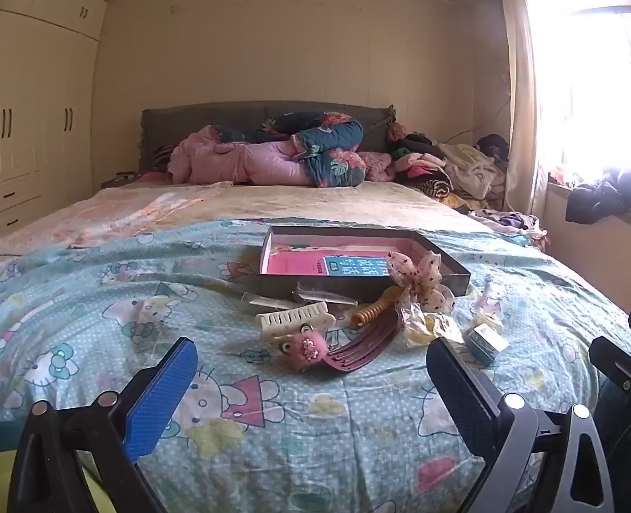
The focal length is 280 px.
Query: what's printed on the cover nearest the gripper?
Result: It has white cartoon cats printed on it.
Query: What's the depth of the maroon comb clip at (364,343) in this frame?
Result: About 272 millimeters.
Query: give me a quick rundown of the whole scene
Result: A bedroom with a large bed, seen from between two black gripper jaws. A shallow open box and a cluster of small hair accessories sit on the bed, with rumpled bedding and a pile of clothes further back. There are pale cupboards on the left and a bright window on the right.
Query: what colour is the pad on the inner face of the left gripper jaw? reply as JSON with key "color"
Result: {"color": "blue"}
Query: If you stretched a string from the spotted bow at (423,280) straight to the maroon comb clip at (364,343), how long would it be?
Result: About 117 millimeters.
Query: Depth check: which is nearer the camera, the spot at (307,348) or pixel (407,44)?
Result: The spot at (307,348).
Query: From the viewpoint of this shot, is the spotted bow at (423,280) under 160 millimeters away? Yes or no?
Result: No.
